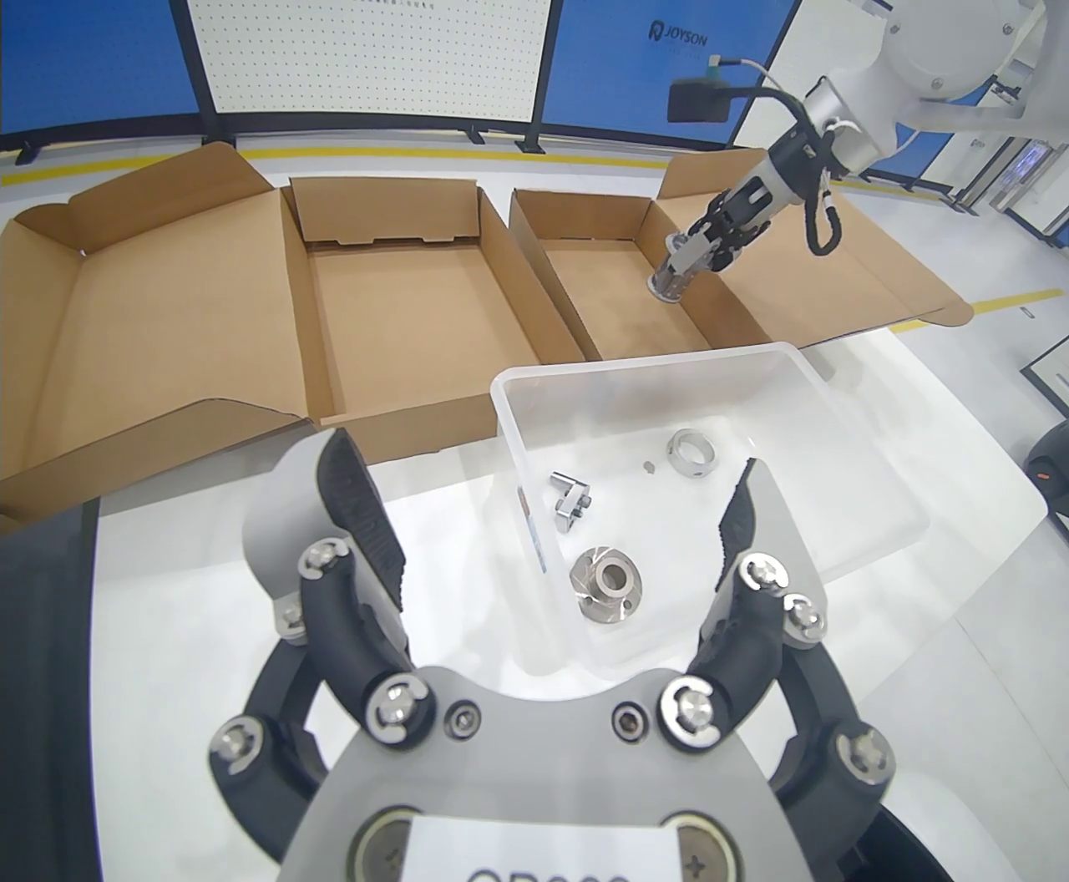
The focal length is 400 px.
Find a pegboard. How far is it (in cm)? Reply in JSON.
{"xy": [366, 52], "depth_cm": 144.3}
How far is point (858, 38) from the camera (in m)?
1.795
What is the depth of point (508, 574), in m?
0.305
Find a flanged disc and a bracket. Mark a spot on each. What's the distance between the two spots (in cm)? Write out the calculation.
Flanged disc: at (605, 585), depth ~ 30.3 cm
Bracket: at (567, 500), depth ~ 33.3 cm
Offset across the image ~ 6.7 cm
Depth offset = 33.3 - 30.3 = 3.0 cm
Distance = sqrt(offset across the image**2 + depth offset**2) = sqrt(6.7**2 + 3.0**2) = 7.3 cm
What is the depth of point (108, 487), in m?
0.242
